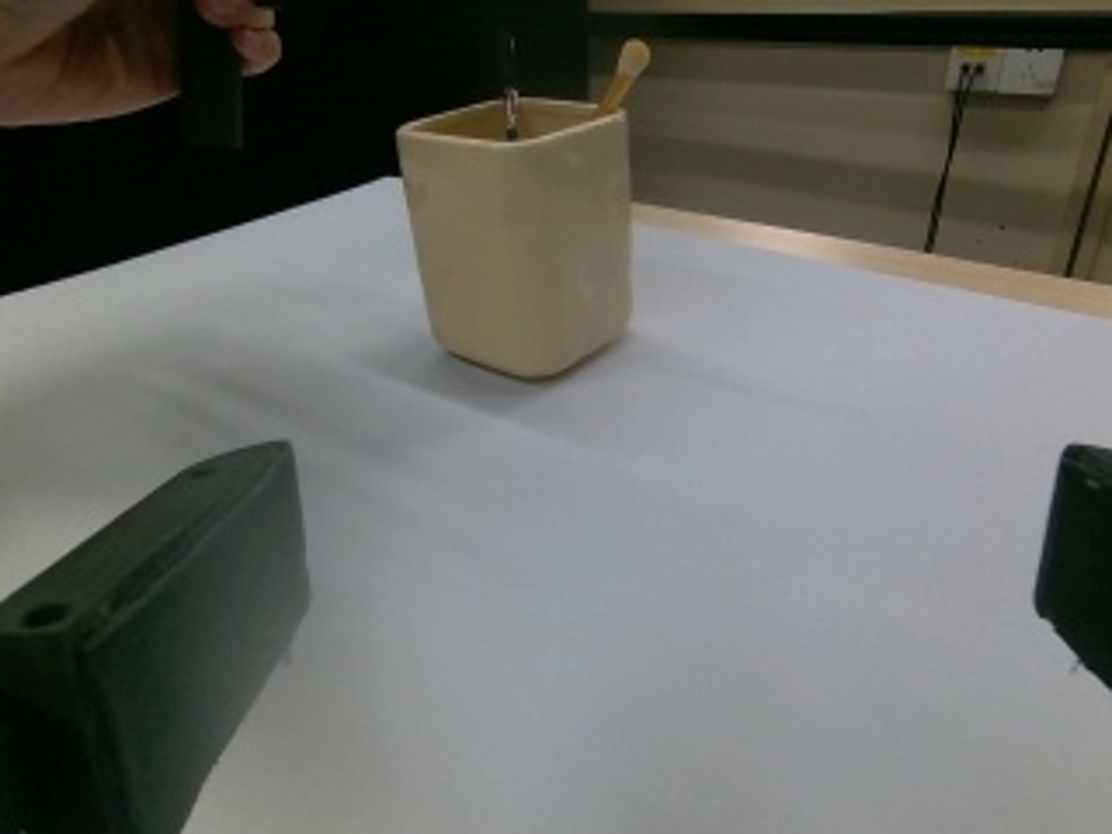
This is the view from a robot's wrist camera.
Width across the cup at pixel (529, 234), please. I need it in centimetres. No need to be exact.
10
